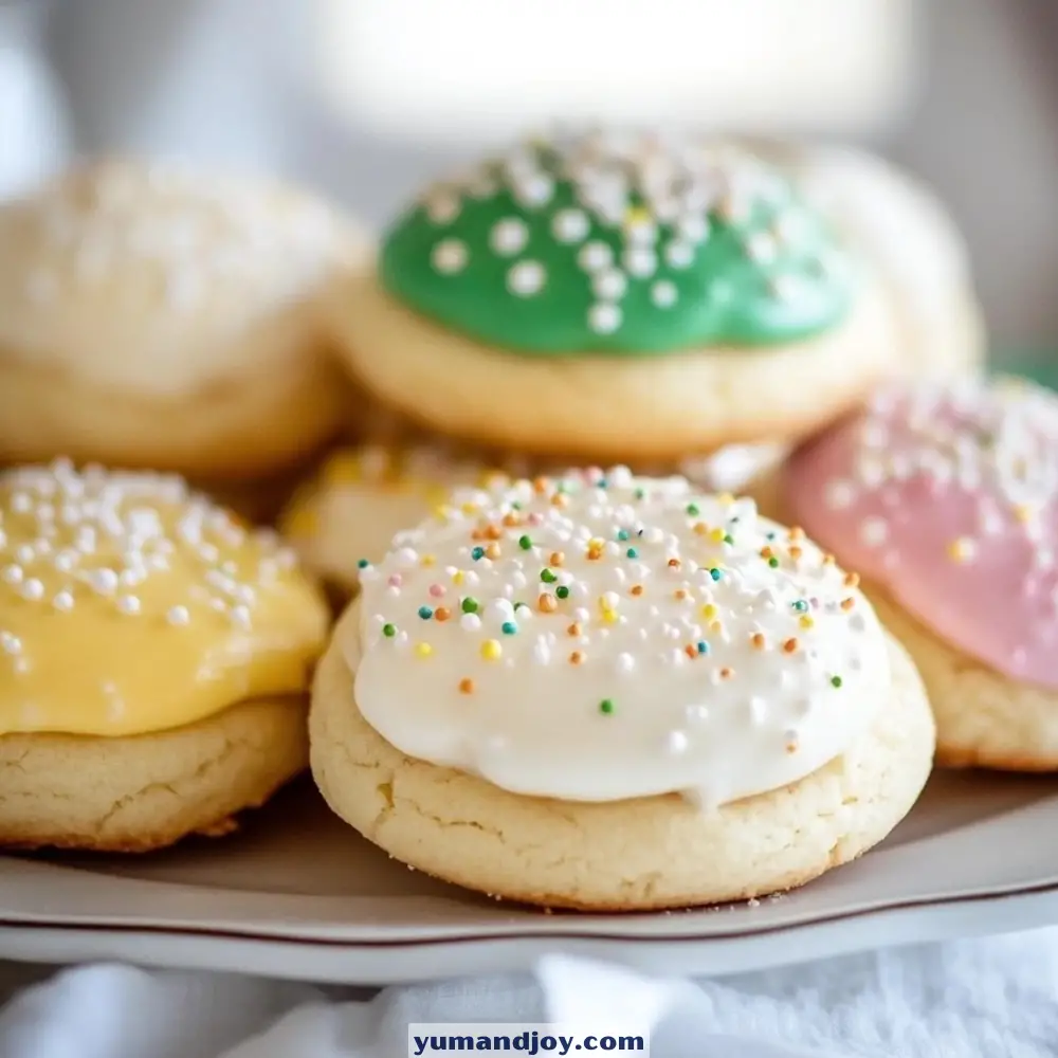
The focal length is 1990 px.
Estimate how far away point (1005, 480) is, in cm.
23.1
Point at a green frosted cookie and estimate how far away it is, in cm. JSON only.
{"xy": [618, 251], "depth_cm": 24.4}
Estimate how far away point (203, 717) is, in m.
0.215
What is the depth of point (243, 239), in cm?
27.4
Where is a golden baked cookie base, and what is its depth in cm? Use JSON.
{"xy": [618, 831], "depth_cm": 19.2}
